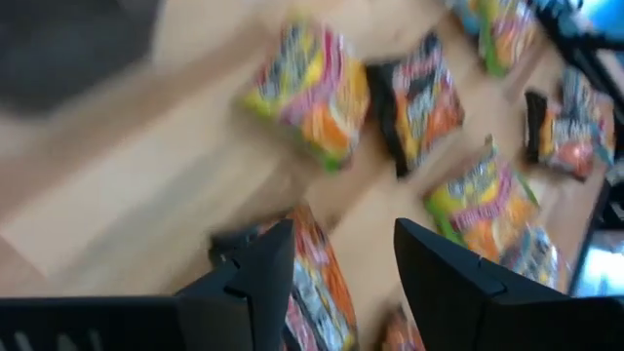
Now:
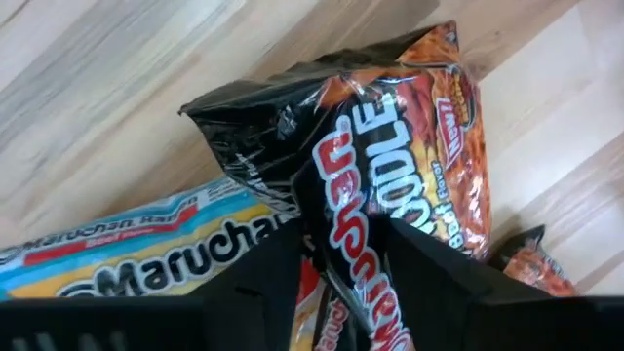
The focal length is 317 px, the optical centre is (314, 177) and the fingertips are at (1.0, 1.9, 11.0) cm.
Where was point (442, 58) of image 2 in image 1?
[305, 218]
